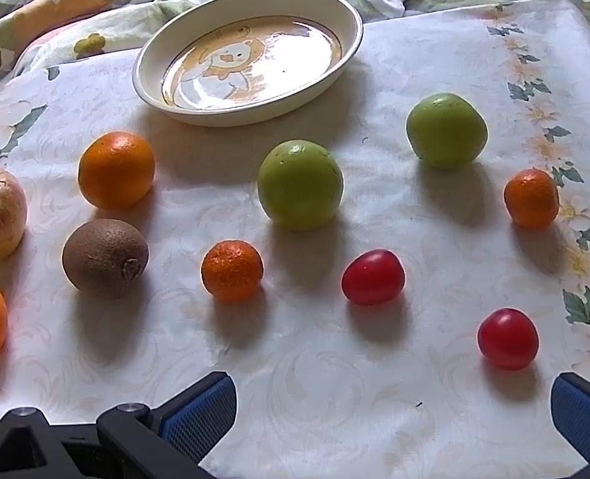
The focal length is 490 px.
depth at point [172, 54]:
0.43m
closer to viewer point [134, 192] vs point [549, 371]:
point [549, 371]
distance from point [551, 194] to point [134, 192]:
0.27m
